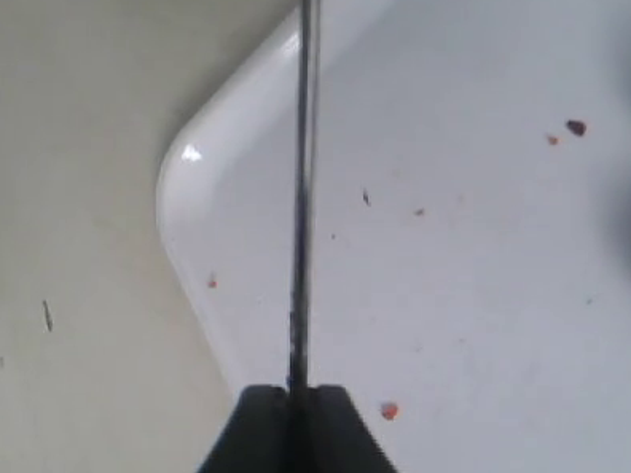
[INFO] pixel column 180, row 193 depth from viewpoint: 27.3 centimeters.
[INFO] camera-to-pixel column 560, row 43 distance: 21.1 centimeters.
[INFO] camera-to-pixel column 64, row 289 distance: 31.0 centimeters.
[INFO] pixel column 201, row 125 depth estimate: 27.0 centimeters.
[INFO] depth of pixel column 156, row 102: 29.9 centimeters.
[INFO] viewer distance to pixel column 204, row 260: 26.5 centimeters.
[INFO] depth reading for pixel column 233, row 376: 24.9 centimeters.
